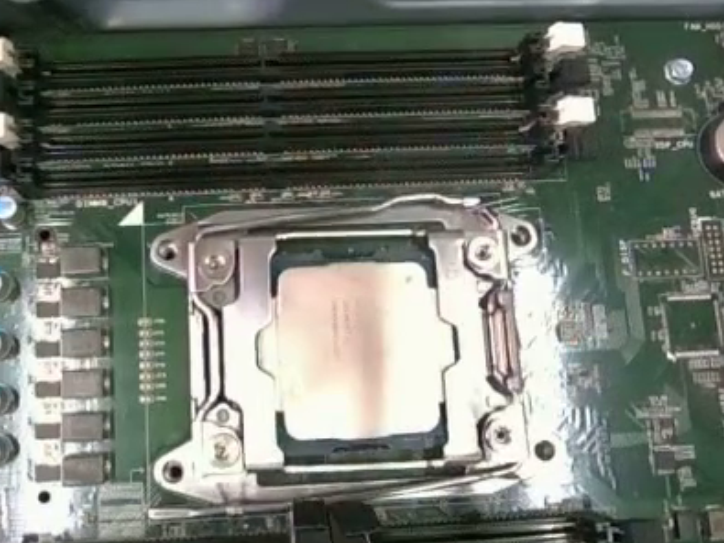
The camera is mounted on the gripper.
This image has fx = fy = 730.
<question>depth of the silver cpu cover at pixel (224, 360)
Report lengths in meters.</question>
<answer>Around 0.179 m</answer>
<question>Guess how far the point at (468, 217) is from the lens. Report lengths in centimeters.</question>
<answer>Around 19.7 cm</answer>
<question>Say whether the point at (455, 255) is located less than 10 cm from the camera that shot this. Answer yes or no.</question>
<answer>No</answer>
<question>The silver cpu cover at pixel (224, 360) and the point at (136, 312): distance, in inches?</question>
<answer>Around 1.0 in</answer>
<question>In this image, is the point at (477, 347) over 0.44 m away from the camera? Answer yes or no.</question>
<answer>No</answer>
